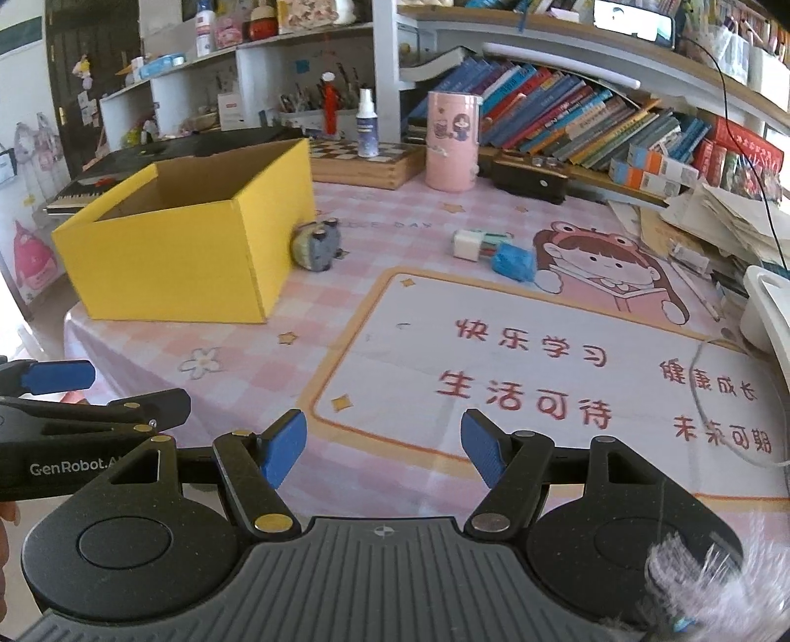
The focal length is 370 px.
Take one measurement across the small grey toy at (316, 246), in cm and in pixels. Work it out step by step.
Real span ~ 5.4 cm
Edges: (290, 250), (340, 243)
Span in pixels = sqrt((340 - 290)**2 + (250 - 243)**2) = 50 px
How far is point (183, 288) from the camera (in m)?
0.294
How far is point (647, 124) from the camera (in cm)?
48.6
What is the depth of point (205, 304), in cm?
30.5
